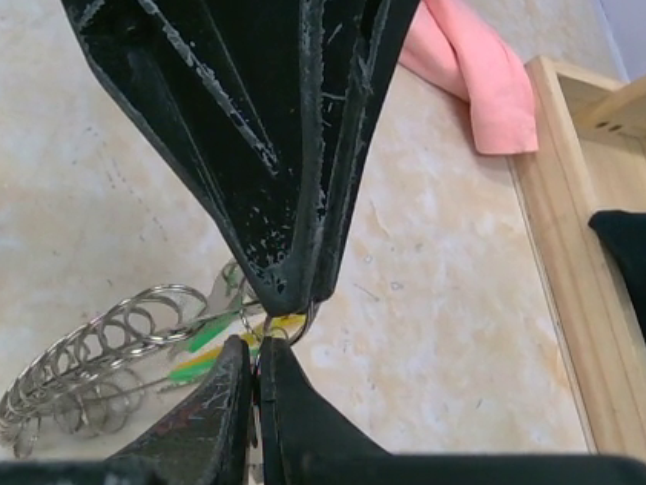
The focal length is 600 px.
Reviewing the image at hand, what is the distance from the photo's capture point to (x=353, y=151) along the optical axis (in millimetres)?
127

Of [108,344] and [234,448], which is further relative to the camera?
[108,344]

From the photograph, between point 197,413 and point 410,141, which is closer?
point 197,413

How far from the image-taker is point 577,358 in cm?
43.8

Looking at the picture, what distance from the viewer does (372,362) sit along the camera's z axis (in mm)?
344

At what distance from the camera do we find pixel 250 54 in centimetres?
12.0

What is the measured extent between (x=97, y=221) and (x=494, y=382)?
0.878ft

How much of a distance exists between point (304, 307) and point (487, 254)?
1.061 feet

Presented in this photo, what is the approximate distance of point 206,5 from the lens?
0.401 feet

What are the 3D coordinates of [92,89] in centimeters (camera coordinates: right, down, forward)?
(-11.8, -7.8, 30.2)

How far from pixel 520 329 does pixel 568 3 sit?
42.0 cm

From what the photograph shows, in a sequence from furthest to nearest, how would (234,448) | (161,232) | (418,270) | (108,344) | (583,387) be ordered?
(583,387) → (418,270) → (161,232) → (108,344) → (234,448)

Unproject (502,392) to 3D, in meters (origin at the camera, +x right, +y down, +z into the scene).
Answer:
(0.117, 0.098, 0.397)

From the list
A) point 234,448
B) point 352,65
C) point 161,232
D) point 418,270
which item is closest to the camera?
point 234,448

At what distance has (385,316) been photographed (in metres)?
0.362

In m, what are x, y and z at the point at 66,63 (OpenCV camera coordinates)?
(-0.130, -0.091, 0.299)

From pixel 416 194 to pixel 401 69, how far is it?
0.103 m

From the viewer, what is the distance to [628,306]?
418 millimetres

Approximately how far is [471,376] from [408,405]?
59mm

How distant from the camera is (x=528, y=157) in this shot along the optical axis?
0.479 metres

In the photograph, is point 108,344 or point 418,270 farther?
point 418,270

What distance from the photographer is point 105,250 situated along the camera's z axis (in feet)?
0.902

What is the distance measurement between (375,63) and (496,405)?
31.9 cm
